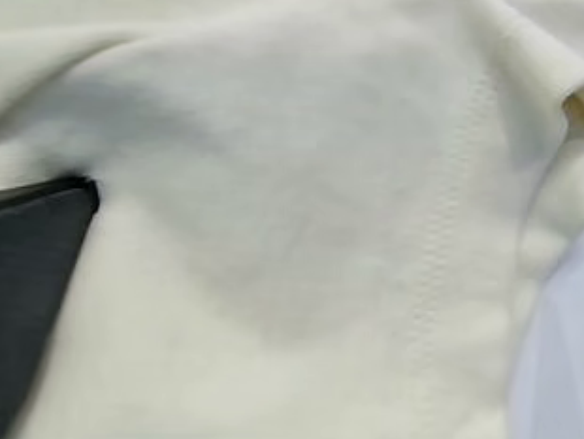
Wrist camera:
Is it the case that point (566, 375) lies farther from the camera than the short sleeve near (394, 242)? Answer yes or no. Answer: yes
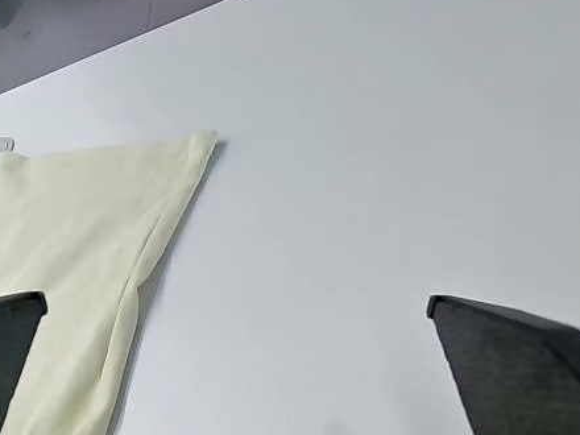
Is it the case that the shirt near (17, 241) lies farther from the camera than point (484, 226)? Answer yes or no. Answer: yes
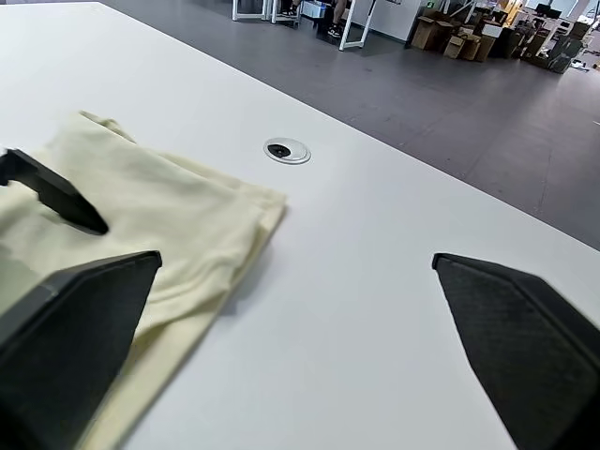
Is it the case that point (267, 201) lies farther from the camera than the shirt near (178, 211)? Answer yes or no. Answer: yes
